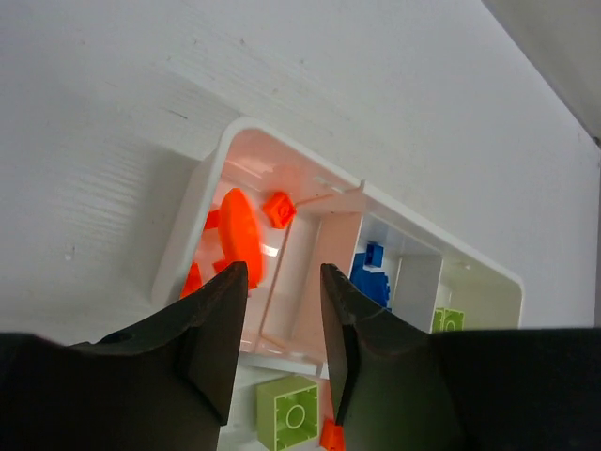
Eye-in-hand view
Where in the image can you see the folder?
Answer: not visible
